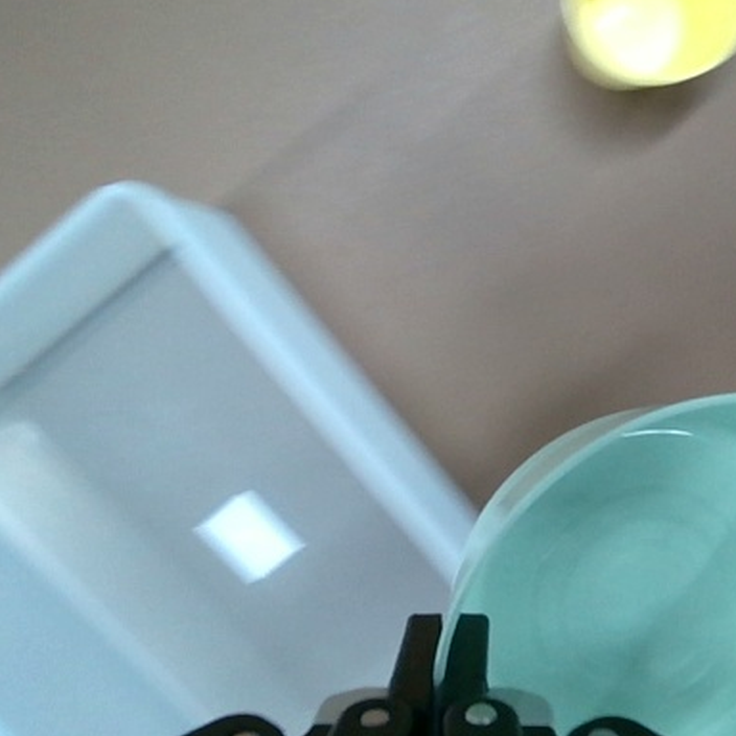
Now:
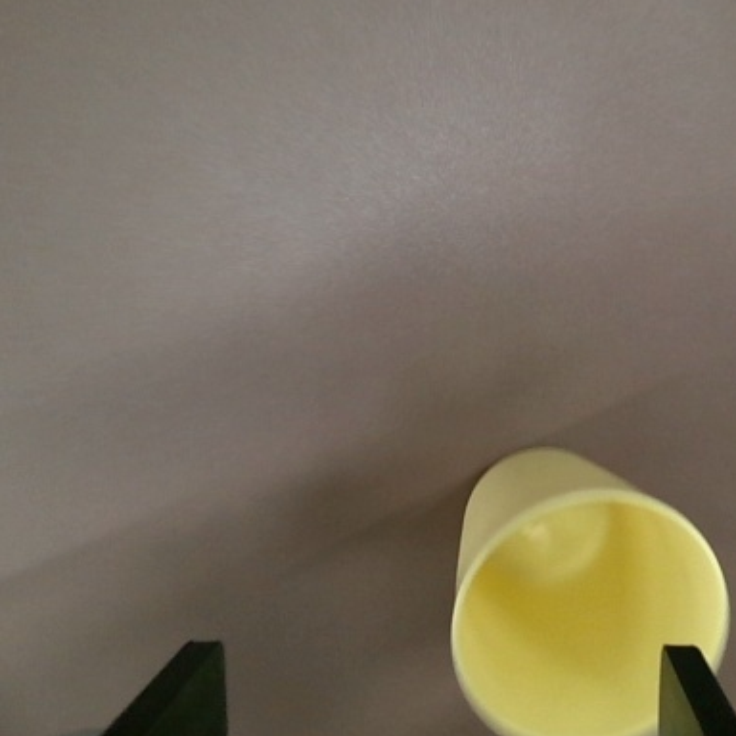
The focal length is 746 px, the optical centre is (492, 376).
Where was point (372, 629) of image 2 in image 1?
[537, 130]
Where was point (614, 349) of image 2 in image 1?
out of view
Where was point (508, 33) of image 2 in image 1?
out of view
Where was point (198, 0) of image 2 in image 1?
out of view
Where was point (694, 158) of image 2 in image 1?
out of view
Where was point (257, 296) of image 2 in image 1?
out of view
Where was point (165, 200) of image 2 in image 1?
out of view
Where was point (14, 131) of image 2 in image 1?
out of view
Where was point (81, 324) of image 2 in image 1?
out of view
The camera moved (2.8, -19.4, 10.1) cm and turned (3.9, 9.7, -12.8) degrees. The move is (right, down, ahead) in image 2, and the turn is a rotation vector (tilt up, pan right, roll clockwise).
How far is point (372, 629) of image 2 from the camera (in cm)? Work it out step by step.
Same point in image 1: (537, 130)
Lens distortion: small
With the camera's turn undone = (537, 130) rotated by (-3.9, -9.7, 12.8) degrees = (459, 187)
Shift in y = 187 - 629 = -442 px
Pixels from centre = 187 - 376 = -189 px
Depth = (focal length * move down - pixels from centre * move ahead) / shift = (746 * (-19.4) - (-189) * 10.1) / (-442) = (-14472.4 - (-1908.9)) / (-442) = -12563.5 / (-442) = 28.4 cm
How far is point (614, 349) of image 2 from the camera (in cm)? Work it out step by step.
Same point in image 1: out of view, so can't triangulate
Depth by eye ~ 27.2 cm
